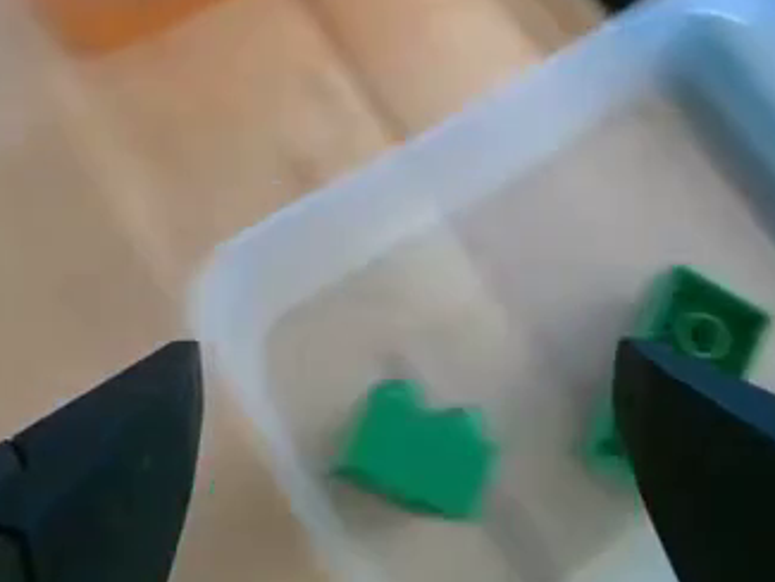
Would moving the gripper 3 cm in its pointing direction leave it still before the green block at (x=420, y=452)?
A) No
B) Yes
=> B) Yes
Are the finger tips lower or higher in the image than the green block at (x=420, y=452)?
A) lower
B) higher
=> B) higher
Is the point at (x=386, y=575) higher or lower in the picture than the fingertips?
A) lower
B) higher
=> A) lower
